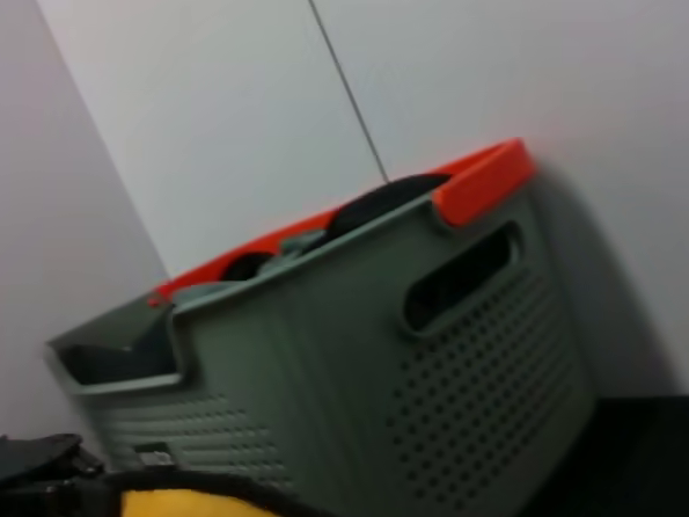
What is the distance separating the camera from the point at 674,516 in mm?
389

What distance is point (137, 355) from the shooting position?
20.22 inches

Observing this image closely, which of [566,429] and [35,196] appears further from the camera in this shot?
[35,196]

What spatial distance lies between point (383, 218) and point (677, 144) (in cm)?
21.0

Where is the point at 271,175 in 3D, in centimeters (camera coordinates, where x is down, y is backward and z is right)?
(-8.3, -70.6, -7.3)

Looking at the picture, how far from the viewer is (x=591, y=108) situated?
1.548 ft

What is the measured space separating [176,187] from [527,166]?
0.466 meters

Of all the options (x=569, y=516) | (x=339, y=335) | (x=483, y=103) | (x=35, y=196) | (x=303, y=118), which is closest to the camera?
(x=339, y=335)

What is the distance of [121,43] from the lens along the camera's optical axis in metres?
0.773

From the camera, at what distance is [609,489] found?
43.2 cm

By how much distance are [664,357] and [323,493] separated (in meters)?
0.282

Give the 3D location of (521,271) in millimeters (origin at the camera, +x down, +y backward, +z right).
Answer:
(9, -459, 116)

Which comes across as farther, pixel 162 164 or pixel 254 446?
pixel 162 164

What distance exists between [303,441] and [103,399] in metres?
0.184

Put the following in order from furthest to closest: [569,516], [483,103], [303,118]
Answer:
[303,118] > [483,103] > [569,516]

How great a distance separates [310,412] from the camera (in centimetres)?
34.9

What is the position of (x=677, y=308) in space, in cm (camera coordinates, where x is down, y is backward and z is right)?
(3.5, -48.2, 22.8)

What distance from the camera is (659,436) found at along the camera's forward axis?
18.37 inches

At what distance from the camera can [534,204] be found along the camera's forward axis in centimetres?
51.9

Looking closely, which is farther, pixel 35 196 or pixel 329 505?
pixel 35 196

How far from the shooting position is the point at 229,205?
30.10 inches

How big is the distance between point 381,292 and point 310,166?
0.329 meters

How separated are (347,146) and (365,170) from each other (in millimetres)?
27
